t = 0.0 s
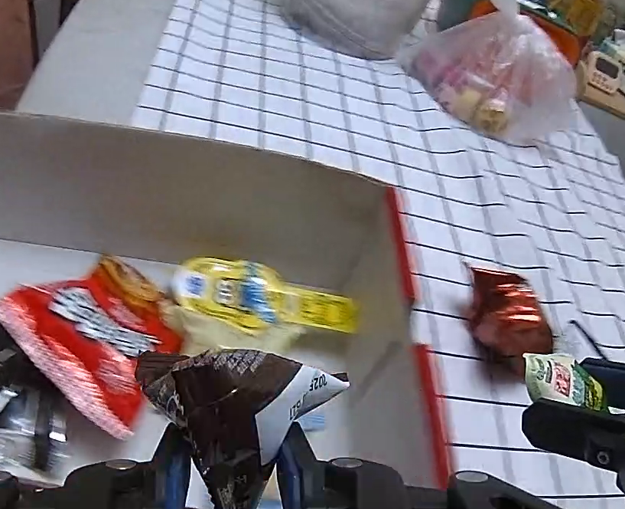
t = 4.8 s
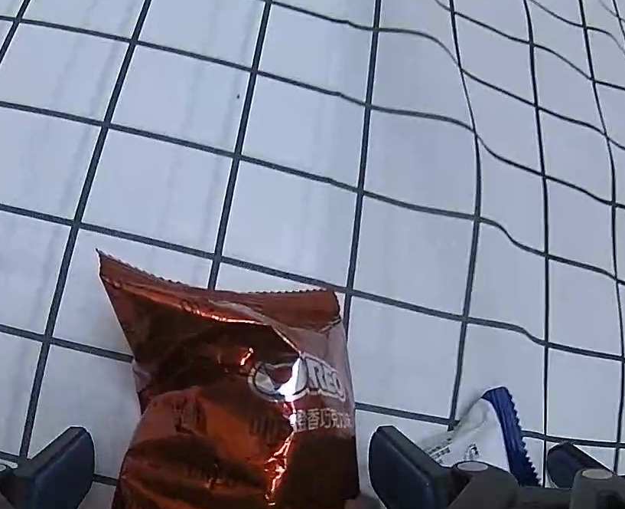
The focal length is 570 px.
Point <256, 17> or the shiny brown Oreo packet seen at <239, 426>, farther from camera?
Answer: point <256, 17>
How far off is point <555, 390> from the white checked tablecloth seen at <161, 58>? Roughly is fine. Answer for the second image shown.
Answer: 20 cm
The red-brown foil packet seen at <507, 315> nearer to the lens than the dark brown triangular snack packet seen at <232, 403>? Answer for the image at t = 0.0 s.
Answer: no
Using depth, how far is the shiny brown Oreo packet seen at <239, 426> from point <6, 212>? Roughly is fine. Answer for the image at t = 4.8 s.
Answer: 11 cm
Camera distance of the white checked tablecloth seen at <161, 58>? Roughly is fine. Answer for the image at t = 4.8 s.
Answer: 20 cm
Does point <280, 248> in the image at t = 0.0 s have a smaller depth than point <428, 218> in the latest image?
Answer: no
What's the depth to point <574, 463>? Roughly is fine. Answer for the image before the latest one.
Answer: 40 cm
